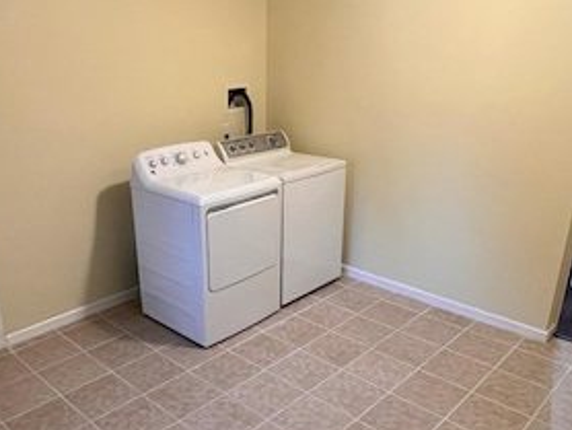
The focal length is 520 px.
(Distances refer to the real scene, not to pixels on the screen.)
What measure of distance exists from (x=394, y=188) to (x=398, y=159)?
189 mm

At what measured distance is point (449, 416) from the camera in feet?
7.84

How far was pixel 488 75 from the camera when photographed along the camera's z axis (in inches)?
116

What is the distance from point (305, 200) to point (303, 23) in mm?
1259

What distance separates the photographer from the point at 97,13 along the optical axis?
290 cm

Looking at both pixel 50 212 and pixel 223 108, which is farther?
pixel 223 108

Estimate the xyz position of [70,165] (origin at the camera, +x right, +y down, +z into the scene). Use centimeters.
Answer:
(-126, -27, 293)

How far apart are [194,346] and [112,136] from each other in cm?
135

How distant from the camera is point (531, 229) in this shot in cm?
297

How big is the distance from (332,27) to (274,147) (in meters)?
0.86

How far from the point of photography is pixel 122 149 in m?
3.18

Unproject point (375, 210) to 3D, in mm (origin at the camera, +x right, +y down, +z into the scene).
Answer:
(578, -9, 3598)

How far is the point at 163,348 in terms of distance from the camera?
9.42 feet

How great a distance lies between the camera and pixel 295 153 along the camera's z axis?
12.8 ft

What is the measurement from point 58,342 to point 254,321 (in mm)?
1161

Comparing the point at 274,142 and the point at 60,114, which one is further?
the point at 274,142

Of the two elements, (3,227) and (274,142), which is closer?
(3,227)

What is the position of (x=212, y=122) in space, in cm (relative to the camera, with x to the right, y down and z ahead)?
(-54, -64, 370)

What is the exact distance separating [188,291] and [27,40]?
1545 mm

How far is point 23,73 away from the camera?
2.65 meters

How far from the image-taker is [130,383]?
2.53 m
